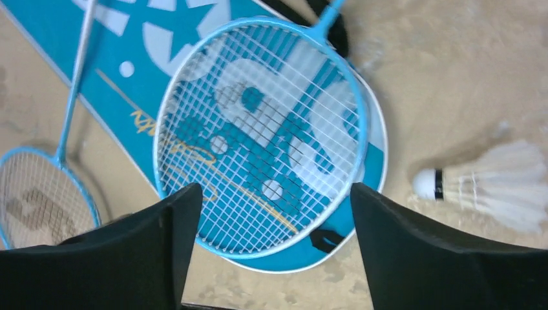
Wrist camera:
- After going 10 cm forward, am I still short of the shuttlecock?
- no
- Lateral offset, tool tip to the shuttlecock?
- 18.5 cm right
